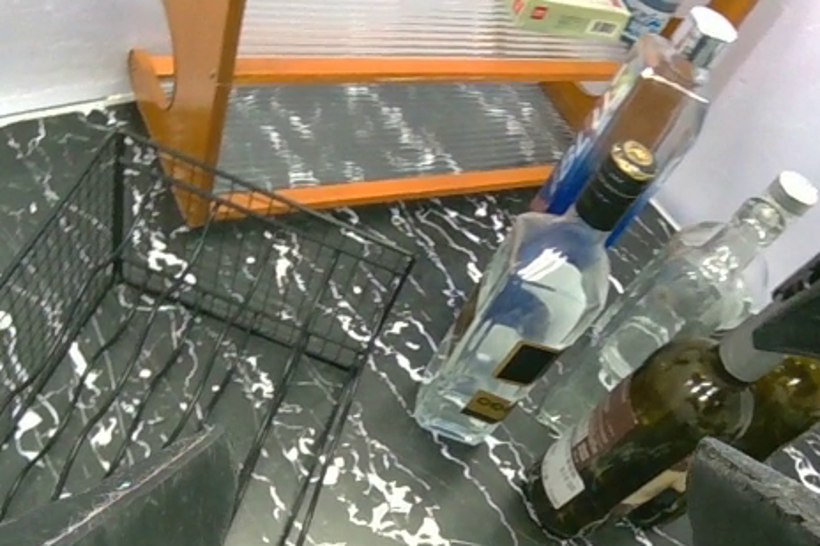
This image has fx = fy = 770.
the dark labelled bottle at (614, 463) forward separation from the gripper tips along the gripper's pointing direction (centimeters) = 18.6
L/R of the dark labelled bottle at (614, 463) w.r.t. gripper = right
